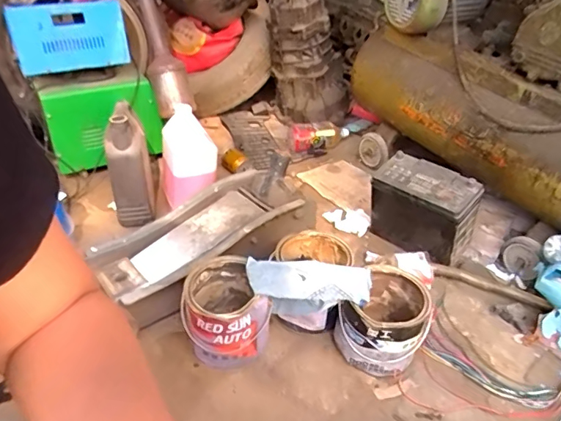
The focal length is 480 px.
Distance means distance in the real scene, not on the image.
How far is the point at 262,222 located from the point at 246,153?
0.627 meters

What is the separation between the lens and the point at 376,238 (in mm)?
1284

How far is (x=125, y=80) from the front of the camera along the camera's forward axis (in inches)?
56.33

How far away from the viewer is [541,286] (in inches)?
37.22

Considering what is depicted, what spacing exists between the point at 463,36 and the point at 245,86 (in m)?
0.781

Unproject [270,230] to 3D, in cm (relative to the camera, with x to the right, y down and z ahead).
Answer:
(-2.2, 4.7, 110.6)

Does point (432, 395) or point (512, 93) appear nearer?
point (432, 395)

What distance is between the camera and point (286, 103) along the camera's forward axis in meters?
1.821

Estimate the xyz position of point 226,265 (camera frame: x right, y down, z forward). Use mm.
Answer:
(-108, 110, 960)

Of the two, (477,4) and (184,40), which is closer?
(477,4)

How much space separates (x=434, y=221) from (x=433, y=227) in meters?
0.021

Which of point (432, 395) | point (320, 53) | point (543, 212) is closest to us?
point (432, 395)

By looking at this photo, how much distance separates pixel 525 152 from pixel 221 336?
2.587 ft

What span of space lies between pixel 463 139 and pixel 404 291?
493mm

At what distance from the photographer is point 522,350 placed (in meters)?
0.961

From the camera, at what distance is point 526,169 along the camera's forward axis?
1.088 m

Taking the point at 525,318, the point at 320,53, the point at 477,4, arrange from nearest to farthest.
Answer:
the point at 525,318
the point at 477,4
the point at 320,53

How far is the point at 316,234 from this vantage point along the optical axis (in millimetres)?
1034

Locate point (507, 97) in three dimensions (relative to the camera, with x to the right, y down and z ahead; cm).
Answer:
(54.0, -26.8, 113.7)

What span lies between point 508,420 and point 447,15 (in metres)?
1.081

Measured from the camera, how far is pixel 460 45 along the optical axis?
1.313 m

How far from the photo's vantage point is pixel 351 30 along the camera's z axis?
204.5 centimetres

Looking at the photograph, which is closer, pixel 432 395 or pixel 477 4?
pixel 432 395
